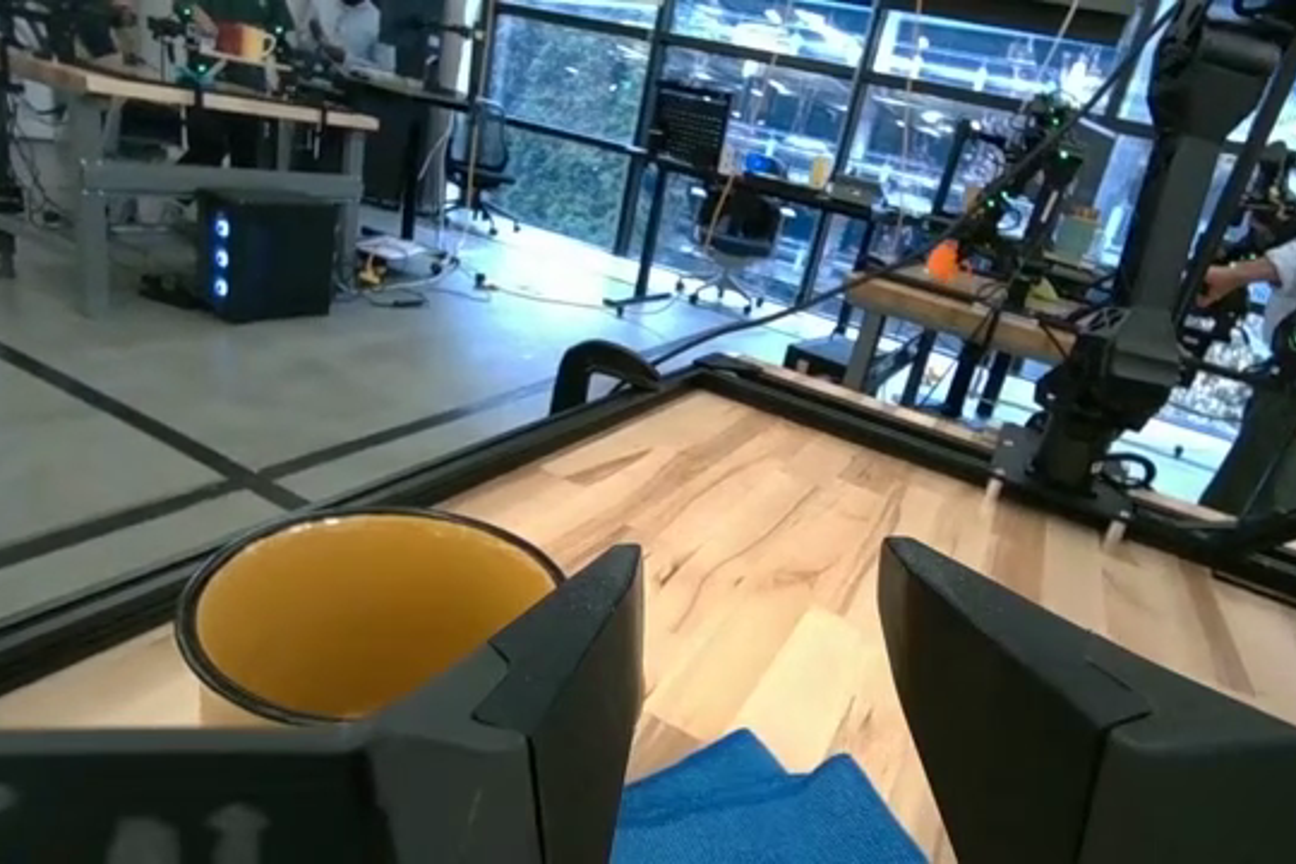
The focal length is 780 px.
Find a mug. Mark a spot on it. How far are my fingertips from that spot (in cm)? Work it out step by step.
Where the fingertips would meet: pixel (758, 576), depth ≈ 11.0 cm
Mug: pixel (351, 598), depth ≈ 27.5 cm
Forward = object depth - fingertip depth = 27.5 - 11.0 = 16.5 cm
Right of the fingertips ≈ -12.9 cm
Down from the fingertips ≈ 3.7 cm
Distance = √(forward² + right² + down²) = √(16.5² + (-12.9)² + 3.7²) = 21.3 cm
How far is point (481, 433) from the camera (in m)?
2.698
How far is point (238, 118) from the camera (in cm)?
324.1
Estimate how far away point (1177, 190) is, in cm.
63.0
